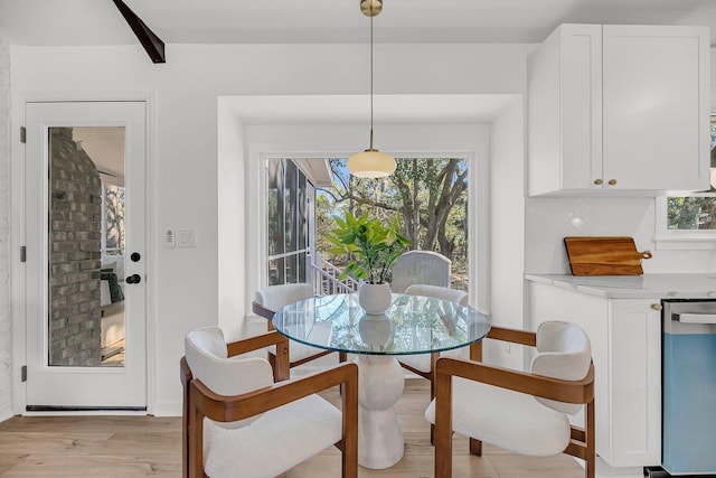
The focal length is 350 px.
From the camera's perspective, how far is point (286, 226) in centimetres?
310

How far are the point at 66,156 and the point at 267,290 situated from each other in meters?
1.65

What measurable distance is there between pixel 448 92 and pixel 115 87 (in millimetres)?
2203

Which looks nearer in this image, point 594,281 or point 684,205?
point 594,281

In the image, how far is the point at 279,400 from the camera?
3.86 feet

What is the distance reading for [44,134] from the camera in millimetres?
2371

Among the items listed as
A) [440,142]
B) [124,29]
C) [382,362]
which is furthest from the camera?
[440,142]

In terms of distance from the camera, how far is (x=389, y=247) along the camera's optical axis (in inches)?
69.9

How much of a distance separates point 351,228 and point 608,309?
129cm

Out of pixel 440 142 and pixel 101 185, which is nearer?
pixel 101 185

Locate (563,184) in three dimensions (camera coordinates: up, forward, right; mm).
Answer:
(310, 1997, 1163)

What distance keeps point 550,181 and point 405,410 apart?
1.73 meters

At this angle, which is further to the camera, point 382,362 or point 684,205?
point 684,205

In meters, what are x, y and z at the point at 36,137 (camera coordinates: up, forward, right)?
(0.68, 2.37, -2.16)

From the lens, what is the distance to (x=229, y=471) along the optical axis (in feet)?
3.73

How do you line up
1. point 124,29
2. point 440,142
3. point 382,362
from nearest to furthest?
point 382,362 → point 124,29 → point 440,142

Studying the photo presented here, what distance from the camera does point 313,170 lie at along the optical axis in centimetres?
304

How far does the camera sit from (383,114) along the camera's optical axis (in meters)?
2.66

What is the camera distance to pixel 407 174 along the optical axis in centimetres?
298

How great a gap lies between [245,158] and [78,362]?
185 centimetres

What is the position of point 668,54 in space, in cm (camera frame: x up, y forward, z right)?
(105, 201, 177)

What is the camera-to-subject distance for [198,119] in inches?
92.3

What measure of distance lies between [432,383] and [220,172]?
191 centimetres
